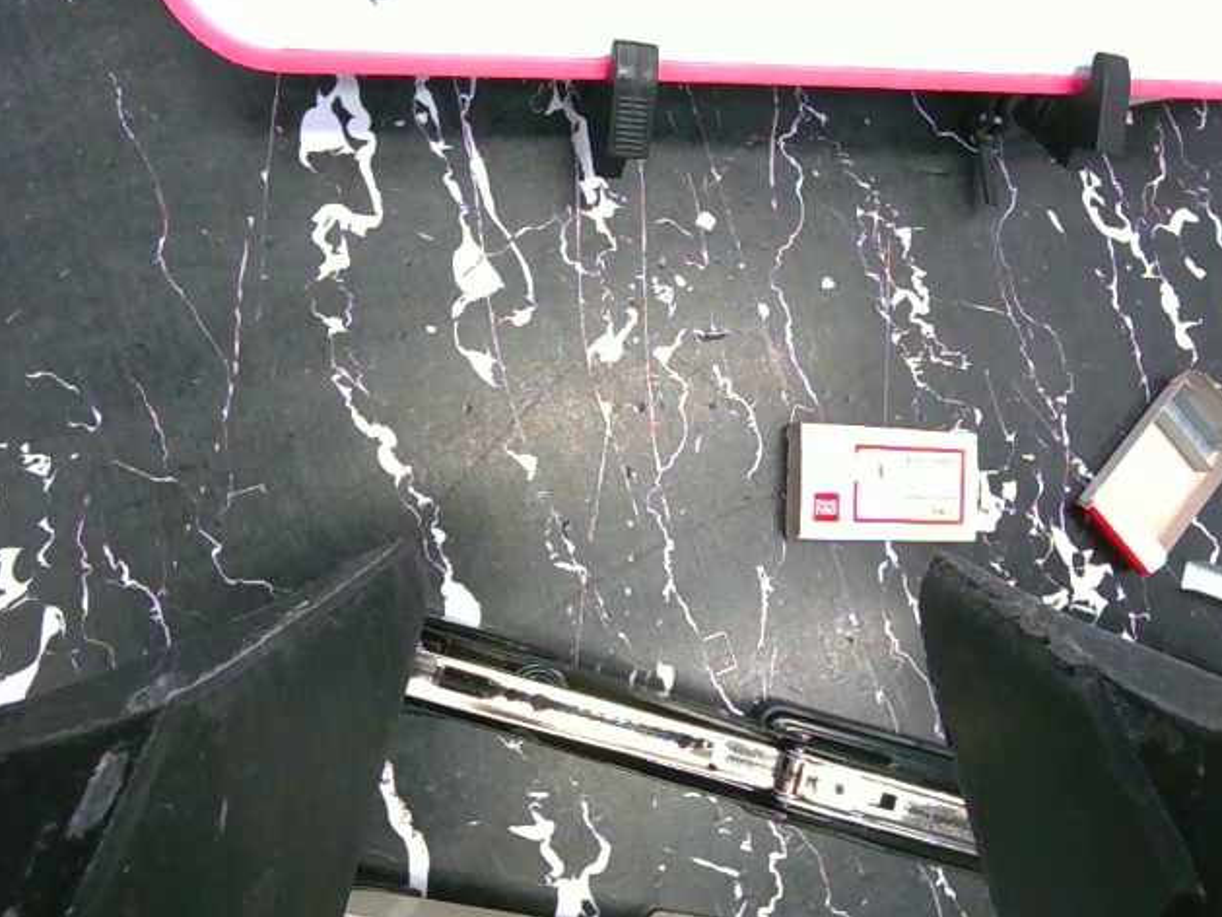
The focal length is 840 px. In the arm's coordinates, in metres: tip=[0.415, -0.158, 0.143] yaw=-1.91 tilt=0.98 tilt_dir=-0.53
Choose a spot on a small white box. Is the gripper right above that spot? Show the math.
Small white box: pixel (879, 480)
Going straight down, the gripper lands at: (561, 543)
Gap right in the image ~ 0.107 m
Gap up in the image ~ 0.022 m
Image right, in the arm's axes = (cos(yaw), sin(yaw)) = (cos(-1.91), sin(-1.91)) = (-0.333, -0.943)
Image up, in the arm's axes = (-sin(yaw), cos(yaw)) = (0.943, -0.333)
Move = gap right * image right + gap up * image up = 0.107 * (-0.333, -0.943) + 0.022 * (0.943, -0.333) = (-0.015, -0.108) m
New position = tip + move = (0.415, -0.158) + (-0.015, -0.108) = (0.400, -0.266) m
Length of the move = sqrt((-0.015)**2 + (-0.108)**2) = 0.109 m
Lined up (within 0.02 m)? 0.109 >= 0.02, so no
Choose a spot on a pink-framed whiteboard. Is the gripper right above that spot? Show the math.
Pink-framed whiteboard: pixel (1217, 43)
Going straight down, the gripper lands at: (561, 543)
Gap right in the image ~ 0.207 m
Gap up in the image ~ 0.167 m
Image right, in the arm's axes = (cos(yaw), sin(yaw)) = (cos(-1.91), sin(-1.91)) = (-0.333, -0.943)
Image up, in the arm's axes = (-sin(yaw), cos(yaw)) = (0.943, -0.333)
Move = gap right * image right + gap up * image up = 0.207 * (-0.333, -0.943) + 0.167 * (0.943, -0.333) = (0.089, -0.251) m
New position = tip + move = (0.415, -0.158) + (0.089, -0.251) = (0.504, -0.409) m
Length of the move = sqrt(0.089**2 + (-0.251)**2) = 0.266 m
Lined up (within 0.02 m)? 0.266 >= 0.02, so no
